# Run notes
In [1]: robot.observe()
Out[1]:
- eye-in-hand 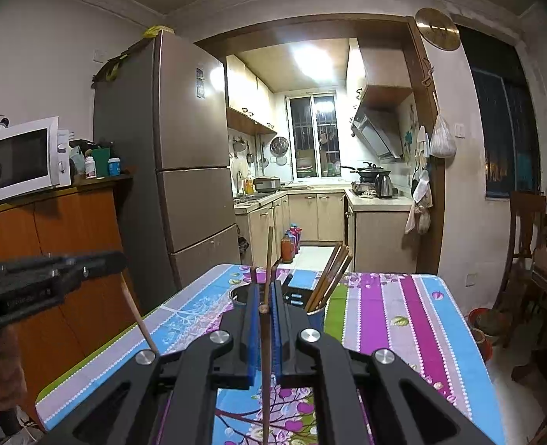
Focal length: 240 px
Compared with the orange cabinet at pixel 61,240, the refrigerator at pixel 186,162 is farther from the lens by 1.3 ft.
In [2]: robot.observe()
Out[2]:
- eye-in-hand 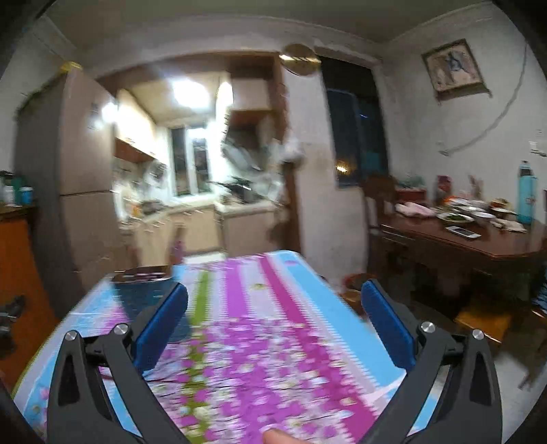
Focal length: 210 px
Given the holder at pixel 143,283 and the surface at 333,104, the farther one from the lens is the surface at 333,104.
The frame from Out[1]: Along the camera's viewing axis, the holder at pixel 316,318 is 1.0 ft out.
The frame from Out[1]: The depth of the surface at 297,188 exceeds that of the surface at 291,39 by 6.1 ft.
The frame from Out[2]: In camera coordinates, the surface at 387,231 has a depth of 3.1 ft.
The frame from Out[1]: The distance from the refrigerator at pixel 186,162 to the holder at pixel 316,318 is 3.1 ft.
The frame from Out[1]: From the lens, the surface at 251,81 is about 8.1 ft away.
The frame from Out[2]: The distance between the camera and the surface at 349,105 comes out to 5.6 ft.
